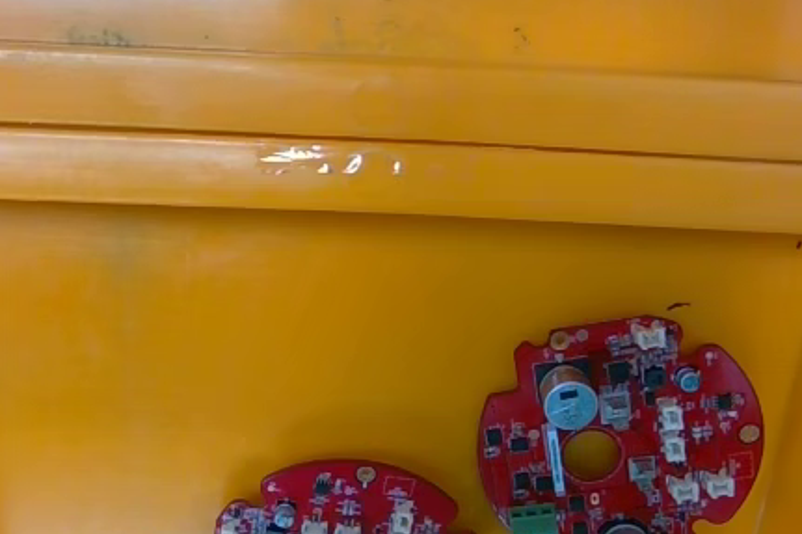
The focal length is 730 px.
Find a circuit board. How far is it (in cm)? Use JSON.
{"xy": [680, 441], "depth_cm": 23.2}
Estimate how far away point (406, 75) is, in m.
0.151
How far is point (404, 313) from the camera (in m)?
0.234
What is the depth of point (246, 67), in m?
0.150
